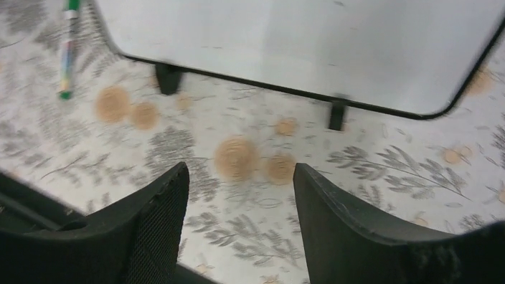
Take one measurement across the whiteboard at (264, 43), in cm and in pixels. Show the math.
True size ≈ 30.3 cm
Edge pixels: (107, 43), (495, 43)
Size in pixels = 495 − 107 = 388 px
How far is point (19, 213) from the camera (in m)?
0.331
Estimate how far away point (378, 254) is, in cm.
5.9
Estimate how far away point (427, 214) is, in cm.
24.7
